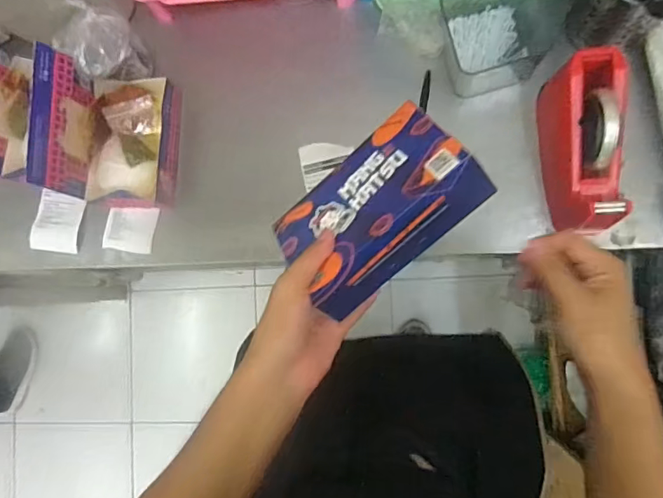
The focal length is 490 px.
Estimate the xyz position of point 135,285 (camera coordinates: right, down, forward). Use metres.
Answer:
(-0.576, 0.109, 1.408)

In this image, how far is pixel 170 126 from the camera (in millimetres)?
686

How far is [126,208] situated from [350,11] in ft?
1.421

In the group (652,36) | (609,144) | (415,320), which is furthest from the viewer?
(415,320)

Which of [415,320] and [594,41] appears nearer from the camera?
[594,41]

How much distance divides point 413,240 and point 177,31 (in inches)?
20.97

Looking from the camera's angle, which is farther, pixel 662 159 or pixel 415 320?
pixel 415 320

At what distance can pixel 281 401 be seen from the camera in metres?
0.373

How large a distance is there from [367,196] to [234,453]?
0.228 m

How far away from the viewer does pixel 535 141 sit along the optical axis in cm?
66.2

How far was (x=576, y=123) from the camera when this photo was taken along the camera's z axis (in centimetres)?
57.0

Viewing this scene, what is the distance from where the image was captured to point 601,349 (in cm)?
38.4

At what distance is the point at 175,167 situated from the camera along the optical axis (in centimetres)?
69.8

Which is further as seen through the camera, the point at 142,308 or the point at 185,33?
the point at 142,308

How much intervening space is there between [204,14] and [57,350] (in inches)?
46.47

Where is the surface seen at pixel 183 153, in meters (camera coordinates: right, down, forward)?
(-0.228, -0.145, 0.737)

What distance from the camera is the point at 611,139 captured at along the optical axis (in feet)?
1.795

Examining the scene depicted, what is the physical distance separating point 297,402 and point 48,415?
142.4cm

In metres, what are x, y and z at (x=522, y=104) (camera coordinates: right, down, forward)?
(0.252, -0.192, 0.660)

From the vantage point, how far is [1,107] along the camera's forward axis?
65.4 centimetres

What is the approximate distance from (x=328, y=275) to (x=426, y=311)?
0.986m

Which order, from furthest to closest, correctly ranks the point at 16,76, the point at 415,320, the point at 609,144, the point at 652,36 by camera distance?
the point at 415,320 > the point at 16,76 > the point at 652,36 > the point at 609,144

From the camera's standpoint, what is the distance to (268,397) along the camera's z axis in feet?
1.205
